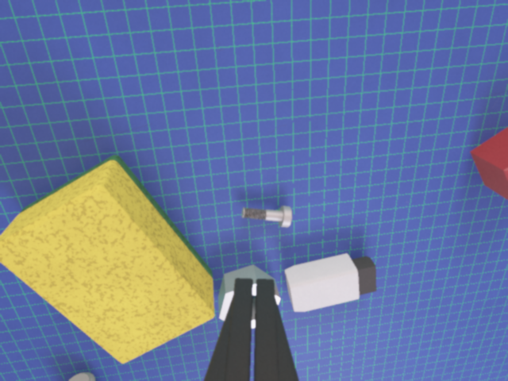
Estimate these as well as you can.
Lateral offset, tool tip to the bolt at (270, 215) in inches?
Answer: 0.3 inches to the right.
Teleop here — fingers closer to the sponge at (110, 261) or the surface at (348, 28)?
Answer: The sponge at (110, 261).
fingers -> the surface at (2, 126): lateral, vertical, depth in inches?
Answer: 4.5 inches to the left, 2.0 inches up, 2.0 inches forward.
